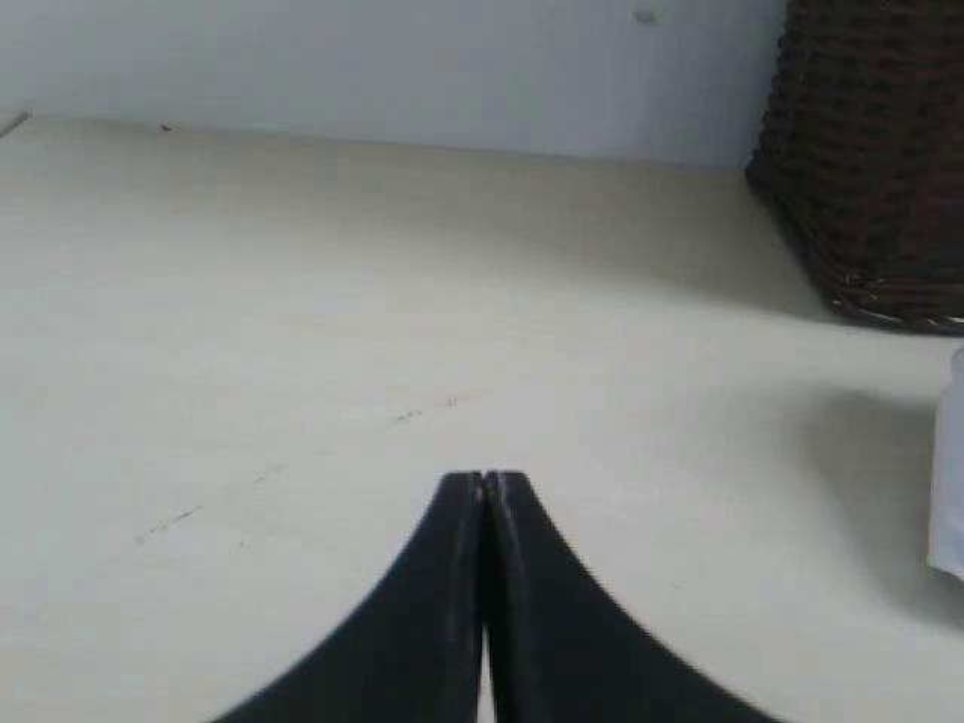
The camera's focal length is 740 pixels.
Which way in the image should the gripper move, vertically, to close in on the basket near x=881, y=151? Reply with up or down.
Up.

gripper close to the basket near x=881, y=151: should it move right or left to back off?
Left.

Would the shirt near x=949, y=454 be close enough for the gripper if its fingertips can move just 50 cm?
Yep.

